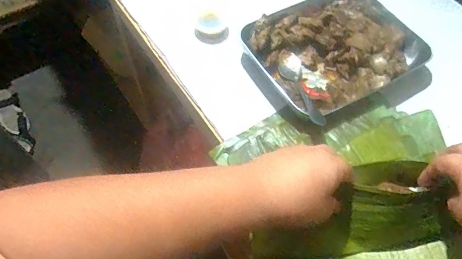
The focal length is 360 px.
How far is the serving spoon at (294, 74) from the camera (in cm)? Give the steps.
Edges: (285, 53), (315, 124)
Real span parallel to the image plane ≈ 10.9 cm
Span in pixels = √((315 - 285)² + (124 - 53)²) = 77 px
Depth = focal length · real span / span in pixels = 360 · 10.9 / 77 = 51.0 cm
